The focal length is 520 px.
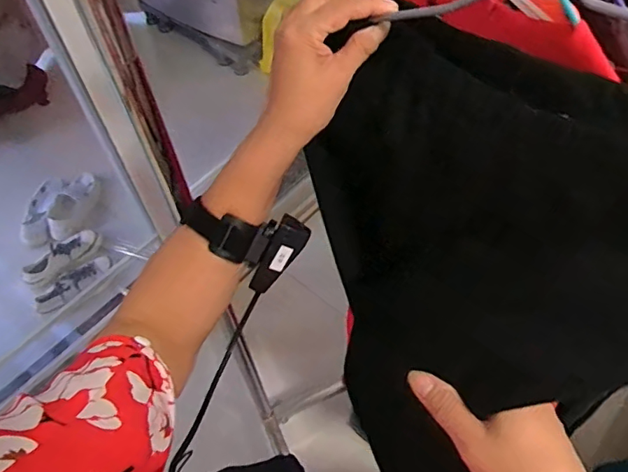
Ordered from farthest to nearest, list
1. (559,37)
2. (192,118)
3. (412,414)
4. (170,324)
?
(192,118)
(412,414)
(170,324)
(559,37)

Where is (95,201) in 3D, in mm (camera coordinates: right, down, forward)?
(-680, -108, 1623)

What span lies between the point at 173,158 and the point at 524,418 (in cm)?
35.9

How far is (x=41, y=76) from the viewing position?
2.045m

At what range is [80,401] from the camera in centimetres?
30.3

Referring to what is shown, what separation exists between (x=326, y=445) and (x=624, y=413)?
0.629 meters

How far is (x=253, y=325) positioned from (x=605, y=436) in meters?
0.811

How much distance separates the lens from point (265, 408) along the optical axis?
1.092 meters

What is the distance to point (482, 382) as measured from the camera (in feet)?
1.394

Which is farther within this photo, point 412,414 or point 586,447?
point 586,447

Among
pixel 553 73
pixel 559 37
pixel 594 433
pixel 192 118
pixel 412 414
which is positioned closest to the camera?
pixel 553 73

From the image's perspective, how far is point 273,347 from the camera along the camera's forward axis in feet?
4.337

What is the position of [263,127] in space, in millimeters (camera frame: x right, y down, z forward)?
(-38, -82, 395)

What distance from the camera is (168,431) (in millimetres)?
357

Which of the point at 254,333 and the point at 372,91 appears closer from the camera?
the point at 372,91

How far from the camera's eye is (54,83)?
1.997 m

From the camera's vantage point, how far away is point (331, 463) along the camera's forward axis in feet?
3.922

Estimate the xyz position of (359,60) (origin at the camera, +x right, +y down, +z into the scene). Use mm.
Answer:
(35, -134, 400)

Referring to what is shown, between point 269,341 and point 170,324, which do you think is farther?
point 269,341

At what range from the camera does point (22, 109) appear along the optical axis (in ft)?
6.702

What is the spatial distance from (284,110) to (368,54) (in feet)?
0.268

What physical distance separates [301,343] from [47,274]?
0.775m

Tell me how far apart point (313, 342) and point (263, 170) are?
3.217 ft
